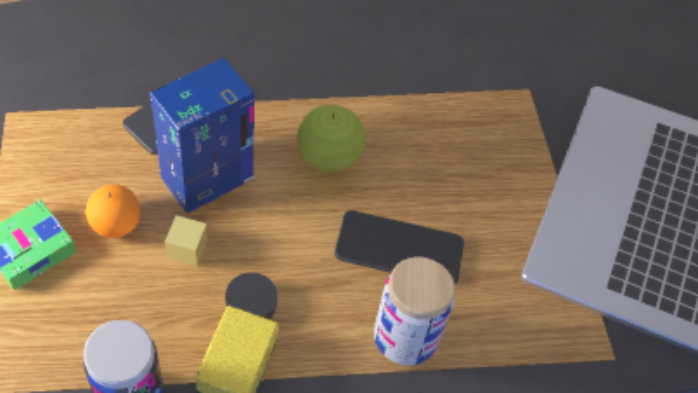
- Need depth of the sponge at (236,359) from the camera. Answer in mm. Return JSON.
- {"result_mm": 922}
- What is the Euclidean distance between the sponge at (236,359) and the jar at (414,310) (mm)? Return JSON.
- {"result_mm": 190}
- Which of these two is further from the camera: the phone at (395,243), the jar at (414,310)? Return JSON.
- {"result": "phone"}
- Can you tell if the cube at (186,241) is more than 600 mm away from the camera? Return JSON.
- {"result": true}
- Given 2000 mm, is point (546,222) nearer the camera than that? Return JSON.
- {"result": true}
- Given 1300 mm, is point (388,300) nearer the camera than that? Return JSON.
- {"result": true}
